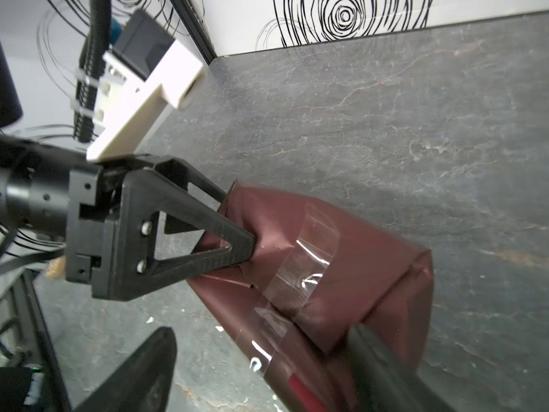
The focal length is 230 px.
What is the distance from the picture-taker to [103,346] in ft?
1.046

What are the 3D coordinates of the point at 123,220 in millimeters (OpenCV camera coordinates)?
(-76, 7, 111)

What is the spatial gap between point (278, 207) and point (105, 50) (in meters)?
0.138

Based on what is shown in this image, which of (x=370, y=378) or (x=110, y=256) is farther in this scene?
(x=110, y=256)

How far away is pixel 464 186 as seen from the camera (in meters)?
0.247

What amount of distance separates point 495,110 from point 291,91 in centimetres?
29.9

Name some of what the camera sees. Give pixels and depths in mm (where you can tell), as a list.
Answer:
- paper [366, 271]: 110 mm
- clear tape strip [299, 282]

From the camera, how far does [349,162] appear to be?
31.5cm

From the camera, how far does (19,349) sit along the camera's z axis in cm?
36.5

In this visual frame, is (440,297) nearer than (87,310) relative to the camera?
Yes

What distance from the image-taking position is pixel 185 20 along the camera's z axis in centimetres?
64.5

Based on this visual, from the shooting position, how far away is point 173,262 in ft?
0.441

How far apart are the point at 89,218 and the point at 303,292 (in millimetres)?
117

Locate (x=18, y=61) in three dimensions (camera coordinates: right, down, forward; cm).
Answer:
(-50.9, -26.7, 42.6)

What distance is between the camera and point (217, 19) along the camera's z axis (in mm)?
637

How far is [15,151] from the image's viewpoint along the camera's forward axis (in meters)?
0.128

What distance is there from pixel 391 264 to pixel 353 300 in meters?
0.024

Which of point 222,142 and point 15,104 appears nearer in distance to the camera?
point 15,104
